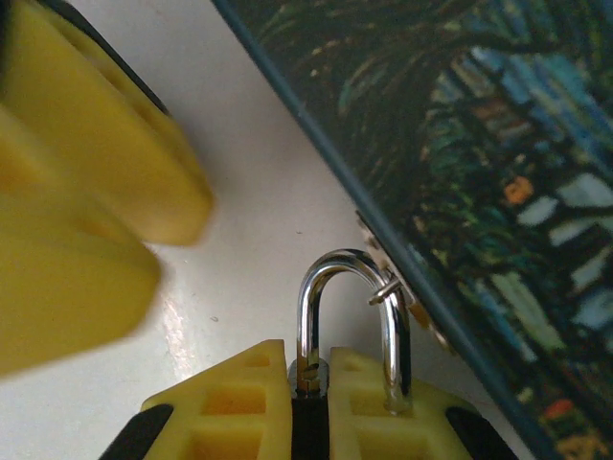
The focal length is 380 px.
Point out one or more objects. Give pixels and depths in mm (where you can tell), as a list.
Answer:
- padlock (305,326): 83 mm
- blue tin (498,192)
- small hasp (385,287): 68 mm

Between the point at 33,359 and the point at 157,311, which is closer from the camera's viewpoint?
the point at 33,359

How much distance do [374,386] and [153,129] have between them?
0.082m

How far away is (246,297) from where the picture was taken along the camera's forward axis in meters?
0.121

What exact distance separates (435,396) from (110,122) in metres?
0.089

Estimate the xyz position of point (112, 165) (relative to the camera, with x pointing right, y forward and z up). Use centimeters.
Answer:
(-4.5, 8.9, 1.5)

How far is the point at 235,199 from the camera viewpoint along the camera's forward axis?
0.125 m

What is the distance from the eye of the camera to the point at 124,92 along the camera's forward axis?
95 millimetres

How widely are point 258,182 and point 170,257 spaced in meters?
0.040

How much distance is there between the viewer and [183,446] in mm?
60

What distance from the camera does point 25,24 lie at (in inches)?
3.06

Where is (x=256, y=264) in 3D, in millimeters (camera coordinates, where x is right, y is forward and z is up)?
(-15, 121, -12)

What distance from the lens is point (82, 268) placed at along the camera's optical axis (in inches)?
1.88

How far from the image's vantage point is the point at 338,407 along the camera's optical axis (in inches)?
2.56

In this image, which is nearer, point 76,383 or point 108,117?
point 108,117

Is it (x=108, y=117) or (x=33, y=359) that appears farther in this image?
(x=108, y=117)

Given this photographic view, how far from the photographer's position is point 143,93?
0.100m

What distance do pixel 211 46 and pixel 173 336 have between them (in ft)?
0.337
